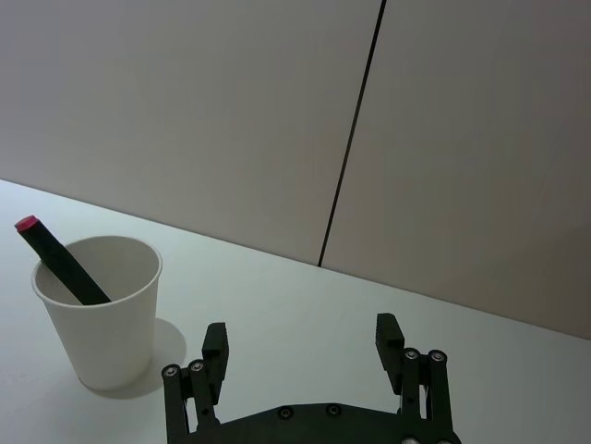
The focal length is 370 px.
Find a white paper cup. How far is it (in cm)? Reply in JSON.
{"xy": [107, 338], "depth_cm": 26.8}
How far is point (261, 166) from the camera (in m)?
0.455
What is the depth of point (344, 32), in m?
0.359
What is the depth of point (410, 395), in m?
0.137
